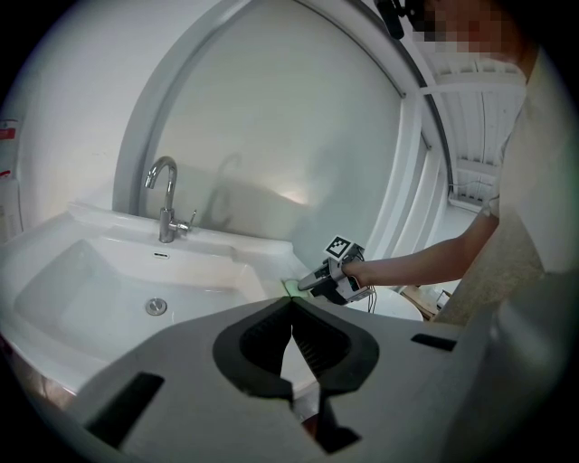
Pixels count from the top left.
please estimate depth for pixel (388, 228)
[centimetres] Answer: It's about 102.0 centimetres away.
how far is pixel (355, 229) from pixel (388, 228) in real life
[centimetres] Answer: approx 30.3 centimetres
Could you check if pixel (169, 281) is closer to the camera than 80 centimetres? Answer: Yep
